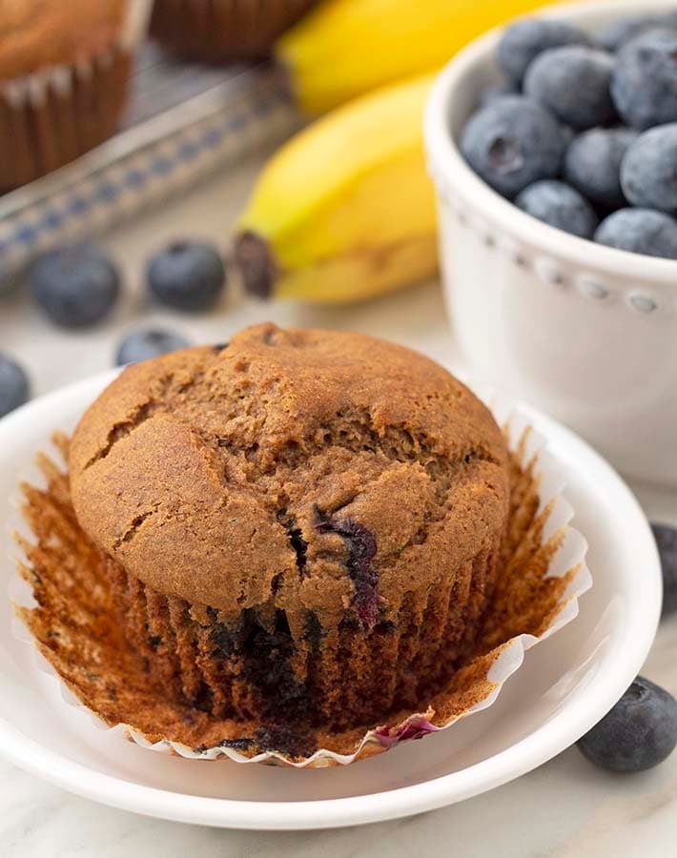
What's the camera's distance to the blueberry @ (513, 144) (m)? Answer in a sentence.

The blueberry @ (513, 144) sits about 0.327 m away.

Which is closer: the blueberry muffin @ (295, 522), the yellow banana @ (345, 205)? Tell me briefly.

the blueberry muffin

hey which is further back, the peeled paper muffin wrapper @ (472, 690) or the spot at pixel (143, 160)
Tell me briefly.

Farther: the spot at pixel (143, 160)

How far does the blueberry @ (513, 144) sit from the blueberry muffin @ (295, 522) (m)? Answer in a sentence.

It's about 0.096 m.

Are the camera and the spot at pixel (129, 386) separated by more than 0.6 m?

no

